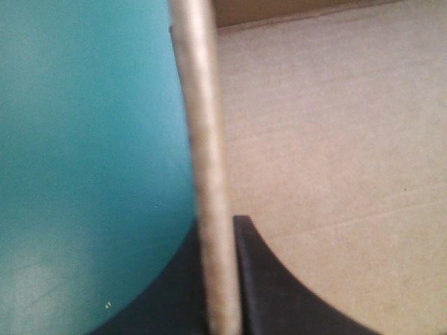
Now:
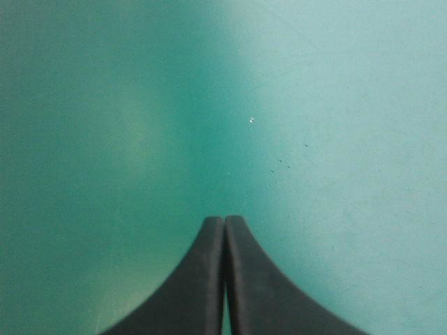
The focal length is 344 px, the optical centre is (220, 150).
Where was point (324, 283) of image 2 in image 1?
out of view
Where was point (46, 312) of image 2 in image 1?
out of view
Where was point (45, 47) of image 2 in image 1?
out of view
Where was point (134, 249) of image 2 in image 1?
out of view
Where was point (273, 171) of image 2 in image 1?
out of view
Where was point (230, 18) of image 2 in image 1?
[104, 141]
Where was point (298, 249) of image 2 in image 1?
out of view
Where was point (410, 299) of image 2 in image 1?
out of view
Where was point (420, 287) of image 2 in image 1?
out of view
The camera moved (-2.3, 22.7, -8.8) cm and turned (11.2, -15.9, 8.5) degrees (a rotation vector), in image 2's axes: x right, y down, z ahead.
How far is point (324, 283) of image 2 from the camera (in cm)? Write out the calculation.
Match in image 1: out of view, so can't triangulate
Depth ~ 29.0 cm
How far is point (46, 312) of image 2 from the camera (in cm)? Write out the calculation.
Match in image 1: out of view, so can't triangulate
Depth ~ 33.7 cm
